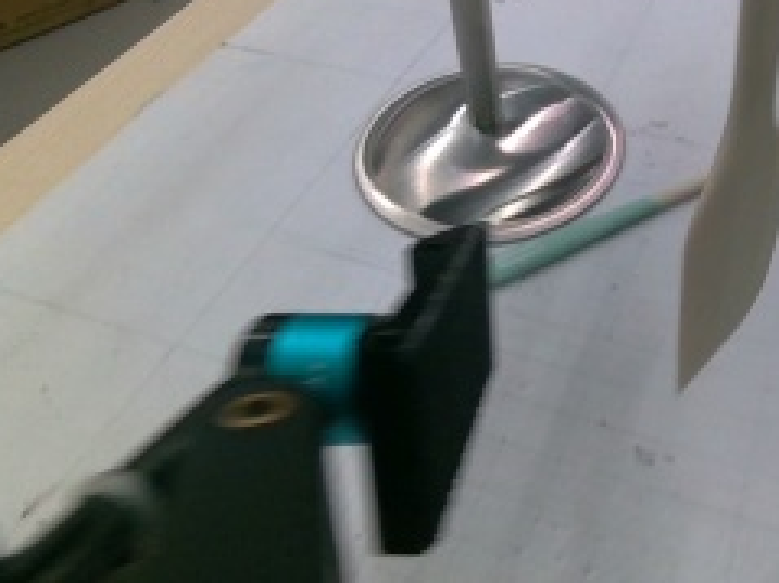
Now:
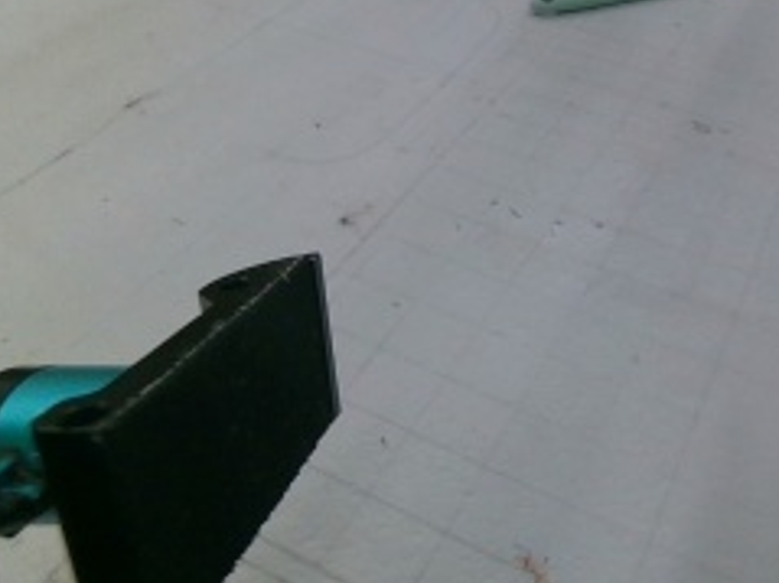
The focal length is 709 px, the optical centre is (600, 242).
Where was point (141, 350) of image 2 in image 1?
out of view
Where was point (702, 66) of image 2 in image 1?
[642, 353]
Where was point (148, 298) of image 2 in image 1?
out of view
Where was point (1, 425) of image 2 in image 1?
on the gripper
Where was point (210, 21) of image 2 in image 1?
[108, 358]
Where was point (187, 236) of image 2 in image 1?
out of view
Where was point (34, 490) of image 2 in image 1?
on the gripper
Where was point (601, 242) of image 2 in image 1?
out of view
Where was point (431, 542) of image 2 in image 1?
out of view
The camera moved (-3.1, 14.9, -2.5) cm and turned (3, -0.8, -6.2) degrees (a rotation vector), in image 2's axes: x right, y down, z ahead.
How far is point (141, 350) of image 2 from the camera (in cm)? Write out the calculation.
Same point in image 1: out of view, so can't triangulate
Depth ≈ 20.8 cm
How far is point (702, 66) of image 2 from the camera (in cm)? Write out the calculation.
Same point in image 1: (642, 353)
Lens distortion: small
Corrected for the turn = (642, 353) rotated by (-3, 0.8, 6.2) degrees = (638, 396)
Parallax in y = 396 − 66 = 330 px
Pixels from centre = 396 − 242 = 154 px
Depth = (focal length × move down − pixels from centre × move ahead) ÷ parallax = (709 × 14.9 − 154 × (-2.5)) ÷ 330 = (10564.1 − (-385)) ÷ 330 = 10949.1 ÷ 330 = 33.2 cm
